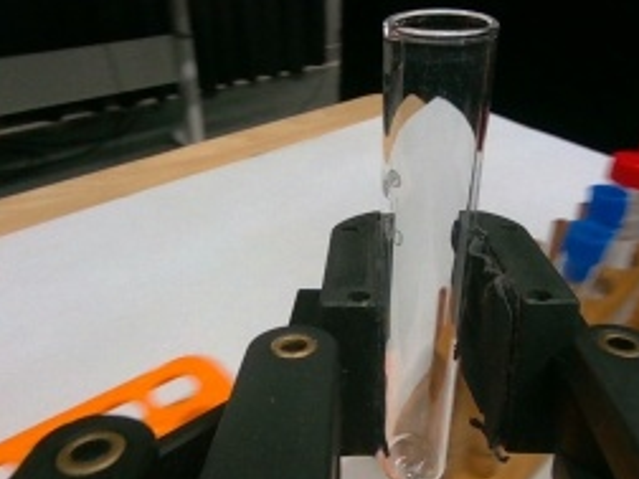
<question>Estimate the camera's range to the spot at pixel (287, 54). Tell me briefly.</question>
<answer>Roughly 2.6 meters from the viewpoint.</answer>
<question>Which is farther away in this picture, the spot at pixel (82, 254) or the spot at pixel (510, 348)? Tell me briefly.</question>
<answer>The spot at pixel (82, 254), it's more distant.</answer>
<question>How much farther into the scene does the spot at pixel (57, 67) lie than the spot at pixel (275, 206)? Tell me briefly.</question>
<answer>by 1.2 meters</answer>
